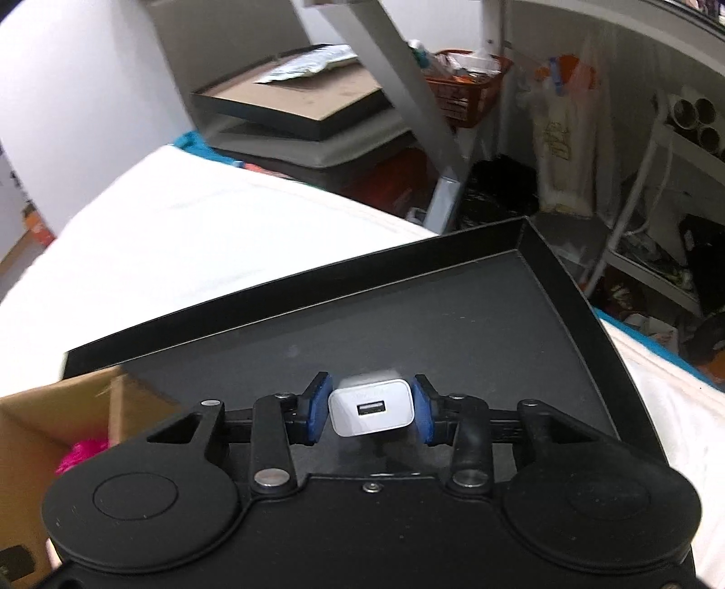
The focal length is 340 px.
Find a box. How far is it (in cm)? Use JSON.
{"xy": [104, 403], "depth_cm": 11.9}
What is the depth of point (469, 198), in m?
0.556
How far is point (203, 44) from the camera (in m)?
0.489
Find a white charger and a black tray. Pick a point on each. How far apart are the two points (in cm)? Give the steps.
White charger: pixel (368, 407), depth ≈ 11.9 cm
Black tray: pixel (479, 309), depth ≈ 21.1 cm
Offset across the image ≈ 7.8 cm
Depth offset = 21.1 − 11.9 = 9.2 cm
Straight-line distance = √(offset across the image² + depth offset²) = √(7.8² + 9.2²) = 12.1 cm
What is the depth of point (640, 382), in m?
0.159
